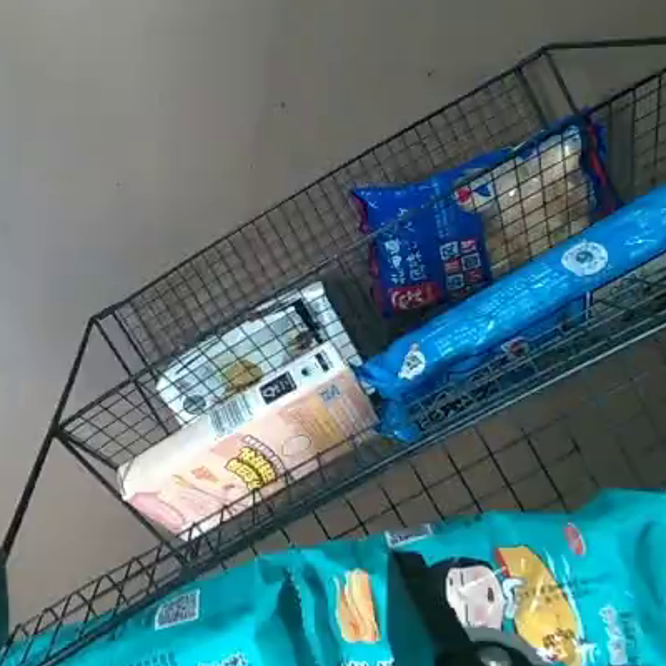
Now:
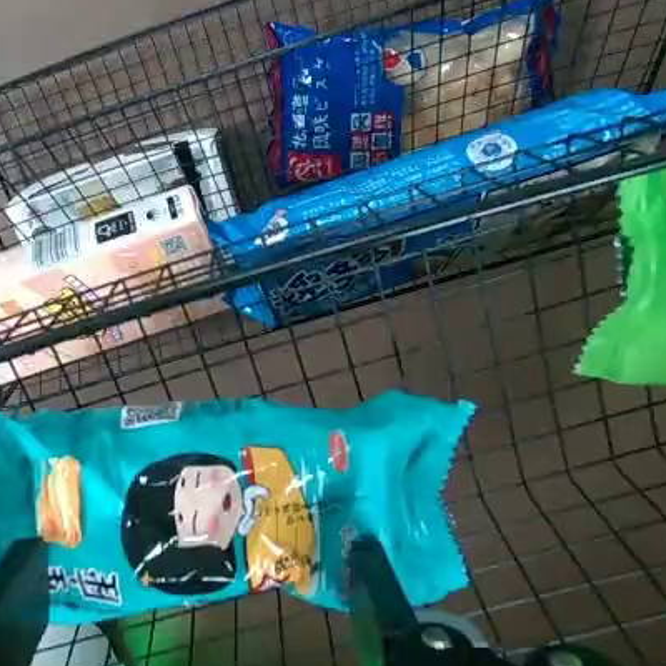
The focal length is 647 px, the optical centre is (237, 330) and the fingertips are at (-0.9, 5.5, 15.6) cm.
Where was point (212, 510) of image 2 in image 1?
[479, 602]
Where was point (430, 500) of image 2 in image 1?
out of view
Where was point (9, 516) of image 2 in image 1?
[312, 630]
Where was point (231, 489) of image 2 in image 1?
[491, 583]
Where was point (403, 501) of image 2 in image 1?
[643, 580]
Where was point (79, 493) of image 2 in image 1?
[372, 598]
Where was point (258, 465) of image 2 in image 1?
[510, 561]
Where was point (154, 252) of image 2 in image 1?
[314, 401]
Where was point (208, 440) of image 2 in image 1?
[463, 547]
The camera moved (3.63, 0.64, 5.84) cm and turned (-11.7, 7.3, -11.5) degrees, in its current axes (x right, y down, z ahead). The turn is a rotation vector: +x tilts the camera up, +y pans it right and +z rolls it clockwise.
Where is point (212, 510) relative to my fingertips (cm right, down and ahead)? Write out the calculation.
Same point in image 1: (479, 602)
Lens distortion: small
Corrected for the turn = (479, 602) rotated by (11.7, -7.3, 11.5) degrees = (337, 482)
Parallax in x = 337 - 212 = 125 px
Pixels from centre = 337 - 237 = 100 px
Depth = (focal length · move right - pixels from centre · move ahead) / parallax = (647 · 3.63 - 100 · 5.84) / 125 = (2348.61 - 584) / 125 = 1764.61 / 125 = 14.1 cm
Right of the camera = (x - centre x) · depth / focal length = (212 - 237) · 14.1 / 647 = -0.5 cm
Down from the camera = (y - centre y) · depth / focal length = (510 - 330) · 14.1 / 647 = 3.9 cm
Offset = (right, down, depth) - fingertips = (-0.5, 3.9, 14.1) - (-0.9, 5.5, 15.6) = (0.4, -1.6, -1.5) cm
Between the fingers? maybe
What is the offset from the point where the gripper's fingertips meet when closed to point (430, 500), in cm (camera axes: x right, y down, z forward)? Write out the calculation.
Same point in image 1: out of view, so can't triangulate
Depth by eye ≈ 14.9 cm
Right of the camera = (x - centre x) · depth / focal length = (430 - 237) · 14.9 / 647 = 4.4 cm
Down from the camera = (y - centre y) · depth / focal length = (500 - 330) · 14.9 / 647 = 3.9 cm
Offset = (right, down, depth) - fingertips = (4.4, 3.9, 14.9) - (-0.9, 5.5, 15.6) = (5.3, -1.6, -0.7) cm
Between the fingers? no
